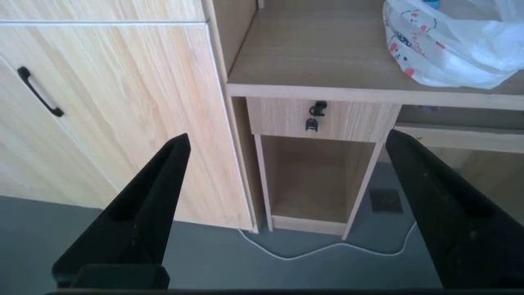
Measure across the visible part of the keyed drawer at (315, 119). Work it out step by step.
Real span ≈ 28.1 cm
Edge pixels: (249, 116), (393, 123)
Span in the image = √((393 - 249)² + (123 - 116)²) = 144 px
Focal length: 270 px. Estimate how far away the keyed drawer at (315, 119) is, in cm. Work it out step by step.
Distance = focal length × real span / span in the image = 270 × 28.1 / 144 = 52.7 cm
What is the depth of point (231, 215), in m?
0.871
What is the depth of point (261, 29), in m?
0.600
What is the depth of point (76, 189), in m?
0.901
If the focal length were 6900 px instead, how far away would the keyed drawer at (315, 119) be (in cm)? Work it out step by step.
Distance = focal length × real span / span in the image = 6900 × 28.1 / 144 = 1346.5 cm
